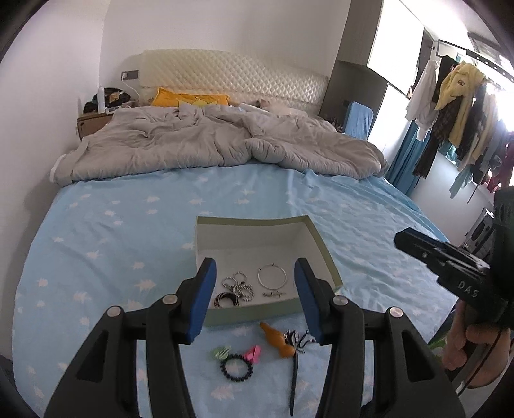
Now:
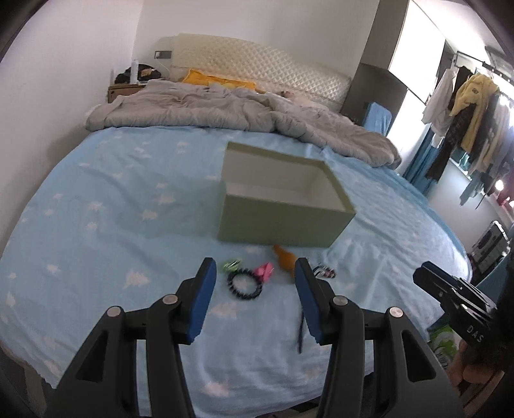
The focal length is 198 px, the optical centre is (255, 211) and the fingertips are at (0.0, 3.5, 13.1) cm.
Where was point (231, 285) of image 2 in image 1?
[225, 370]
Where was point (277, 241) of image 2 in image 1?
[262, 319]
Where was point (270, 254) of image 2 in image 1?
[258, 331]
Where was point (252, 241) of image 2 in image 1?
[238, 323]
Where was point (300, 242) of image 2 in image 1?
[286, 314]
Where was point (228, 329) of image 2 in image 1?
[229, 408]
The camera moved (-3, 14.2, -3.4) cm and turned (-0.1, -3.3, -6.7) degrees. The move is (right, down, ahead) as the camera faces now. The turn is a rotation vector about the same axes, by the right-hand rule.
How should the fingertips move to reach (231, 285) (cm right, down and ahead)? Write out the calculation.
In image 1: (225, 370)
Lens distortion: too large to triangulate
Depth by eye ≈ 27.7 cm
Right of the camera ≈ -3.5 cm
Down from the camera ≈ 10.8 cm
From the fingertips = (right, down, depth) − fingertips = (-3.5, 10.8, 27.7) − (0.0, 3.5, 13.1) = (-3.5, 7.3, 14.6) cm
If I closed now, would that point be between the fingertips? no
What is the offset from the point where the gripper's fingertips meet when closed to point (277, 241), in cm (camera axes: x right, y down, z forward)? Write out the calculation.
In image 1: (262, 319)
Lens distortion: too large to triangulate
Depth by eye ≈ 35.2 cm
Right of the camera = (x − centre x) × depth ÷ focal length = (277 − 255) × 35.2 ÷ 198 = 3.9 cm
Down from the camera = (y − centre y) × depth ÷ focal length = (241 − 211) × 35.2 ÷ 198 = 5.3 cm
From the fingertips = (right, down, depth) − fingertips = (3.9, 5.3, 35.2) − (0.0, 3.5, 13.1) = (3.9, 1.8, 22.1) cm
If I closed now, would that point be between the fingertips? no
